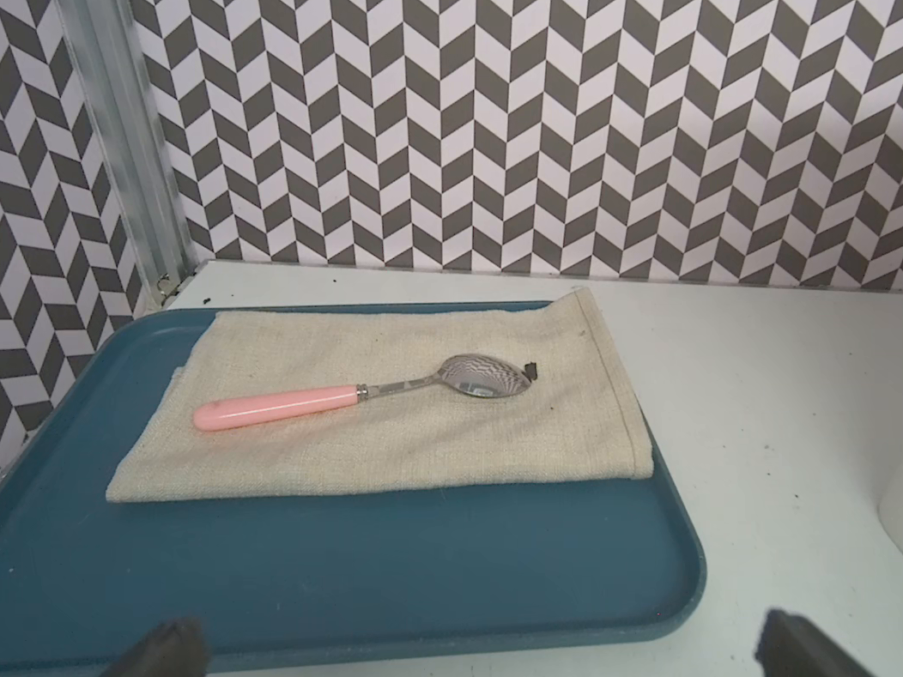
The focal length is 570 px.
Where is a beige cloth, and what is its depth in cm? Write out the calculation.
Position in the image: (565, 432)
Opposite edges: (159, 408), (629, 382)
Size in pixels = sqrt((629 - 159)^2 + (408 - 382)^2) = 471 px
True size: about 26.3 cm
Depth = focal length * true size / size in pixels = 570 * 26.3 / 471 = 31.8 cm
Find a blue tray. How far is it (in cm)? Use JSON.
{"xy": [479, 569], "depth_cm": 25.0}
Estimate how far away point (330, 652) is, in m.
0.216
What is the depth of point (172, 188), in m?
0.487
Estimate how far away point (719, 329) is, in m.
0.416
